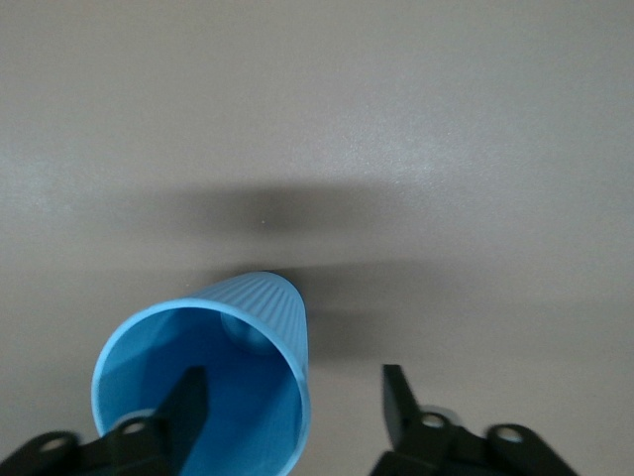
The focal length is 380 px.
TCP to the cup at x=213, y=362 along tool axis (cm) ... 5.8
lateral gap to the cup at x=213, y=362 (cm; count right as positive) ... -5.1
